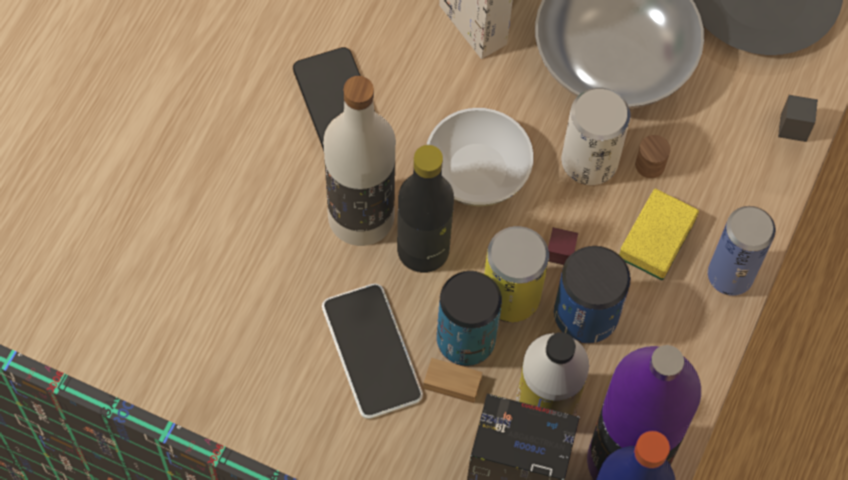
<question>Depth reading at the can at x=741, y=250? Reply in plain English.</question>
<answer>Seen from the camera, the can at x=741, y=250 lies at a depth of 2.00 m.</answer>
<question>Depth to the bottle at x=646, y=403, please. Reply in plain English.</question>
<answer>The camera depth at the bottle at x=646, y=403 is 1.79 m.</answer>
<question>Next, the distance between the can at x=741, y=250 and the bottle at x=646, y=403. Reply in plain English.</question>
<answer>The can at x=741, y=250 and the bottle at x=646, y=403 are 0.29 m apart.</answer>
<question>Relative to the camera, is the spot at pixel x=507, y=249 nearer than the spot at pixel x=826, y=162? Yes or no?</question>
<answer>Yes</answer>
